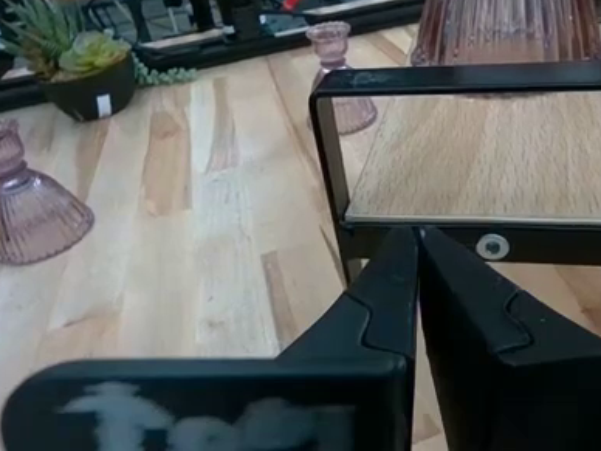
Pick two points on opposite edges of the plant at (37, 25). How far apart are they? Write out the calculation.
Real span: about 7.2 cm
Endpoints: (20, 56), (53, 0)
Span in the image = sqrt((53 - 20)^2 + (56 - 0)^2) = 65 px
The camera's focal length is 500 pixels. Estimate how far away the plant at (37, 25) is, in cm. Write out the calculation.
Distance from the camera = focal length * real span / span in the image = 500 * 7.2 / 65 = 55.4 cm
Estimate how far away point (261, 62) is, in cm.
67.8
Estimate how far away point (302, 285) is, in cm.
30.8
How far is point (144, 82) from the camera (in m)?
0.643
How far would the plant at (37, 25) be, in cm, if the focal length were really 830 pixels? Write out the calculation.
Distance from the camera = focal length * real span / span in the image = 830 * 7.2 / 65 = 91.9 cm
